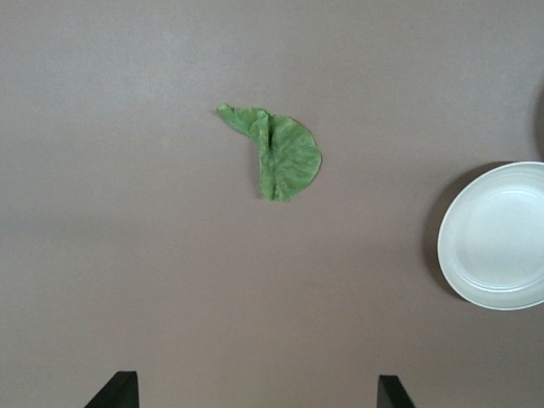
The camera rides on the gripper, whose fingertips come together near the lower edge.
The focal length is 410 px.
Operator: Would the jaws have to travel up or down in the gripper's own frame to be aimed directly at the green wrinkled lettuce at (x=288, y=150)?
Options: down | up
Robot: up
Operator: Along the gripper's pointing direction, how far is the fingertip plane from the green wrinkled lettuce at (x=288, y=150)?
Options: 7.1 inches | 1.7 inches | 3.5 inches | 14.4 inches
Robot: 14.4 inches
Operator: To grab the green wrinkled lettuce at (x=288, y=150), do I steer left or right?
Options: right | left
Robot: right
